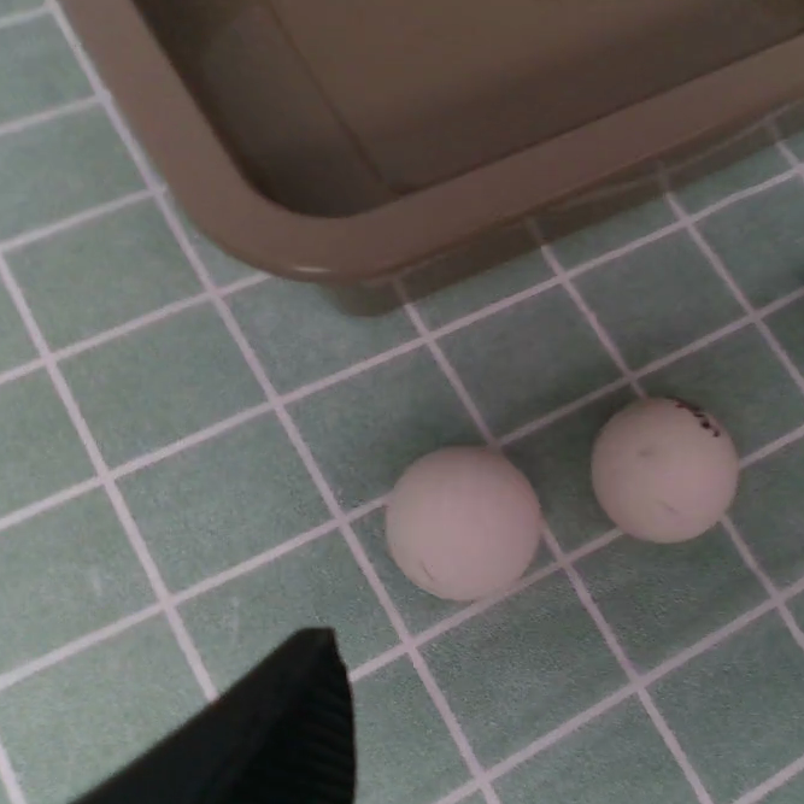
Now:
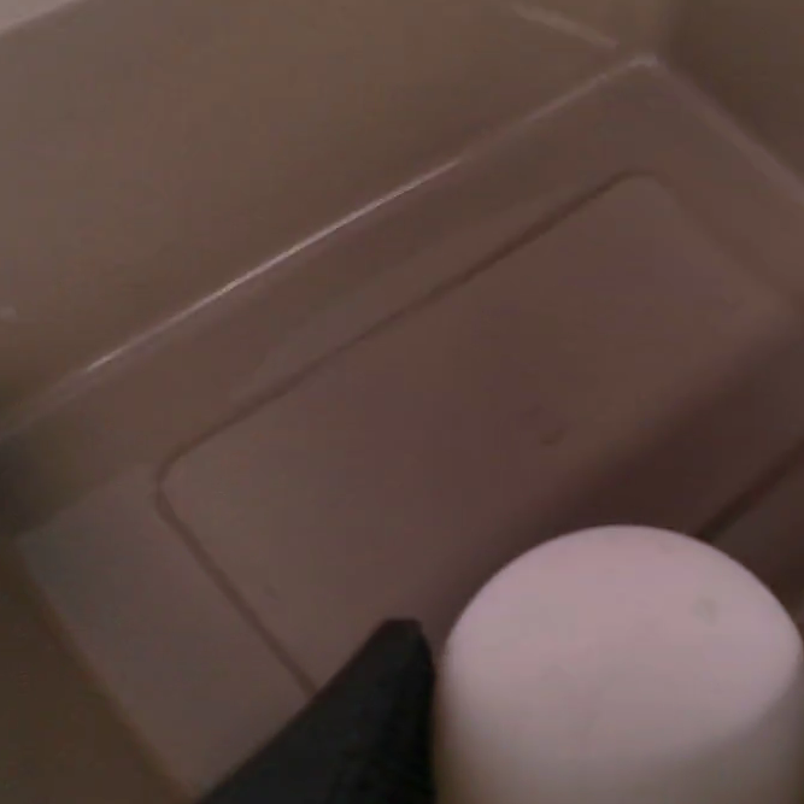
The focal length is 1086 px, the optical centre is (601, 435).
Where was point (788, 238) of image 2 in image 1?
out of view
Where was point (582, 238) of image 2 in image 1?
out of view
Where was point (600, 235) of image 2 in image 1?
out of view
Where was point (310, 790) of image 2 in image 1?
on the gripper
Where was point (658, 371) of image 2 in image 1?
out of view
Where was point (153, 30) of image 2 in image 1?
out of view
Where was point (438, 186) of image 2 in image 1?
out of view
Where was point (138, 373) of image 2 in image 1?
out of view
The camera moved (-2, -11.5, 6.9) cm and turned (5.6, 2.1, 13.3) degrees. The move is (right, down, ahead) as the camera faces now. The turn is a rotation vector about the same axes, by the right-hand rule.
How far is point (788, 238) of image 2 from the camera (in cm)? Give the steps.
Same point in image 1: out of view, so can't triangulate
Estimated depth: about 33.2 cm
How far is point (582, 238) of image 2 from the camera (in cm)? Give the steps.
Same point in image 1: out of view, so can't triangulate
Estimated depth: about 32.1 cm
